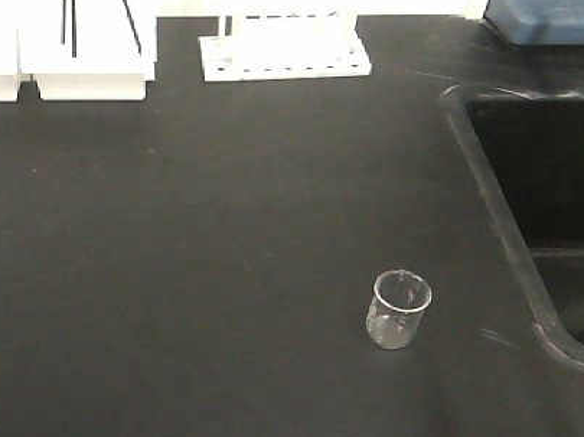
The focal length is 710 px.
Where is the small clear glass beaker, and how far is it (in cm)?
(398, 302), 63.4 cm
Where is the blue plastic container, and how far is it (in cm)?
(522, 7), 96.2 cm
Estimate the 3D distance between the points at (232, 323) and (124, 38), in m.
0.521
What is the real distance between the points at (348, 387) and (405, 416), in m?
0.053
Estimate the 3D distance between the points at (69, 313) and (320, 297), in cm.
23.9
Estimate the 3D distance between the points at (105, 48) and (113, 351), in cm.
51.9
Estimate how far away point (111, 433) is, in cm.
58.9
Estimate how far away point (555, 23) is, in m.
0.940
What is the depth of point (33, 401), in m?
0.607
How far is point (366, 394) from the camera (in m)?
0.614
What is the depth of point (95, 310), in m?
0.675
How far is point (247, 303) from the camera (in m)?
0.681
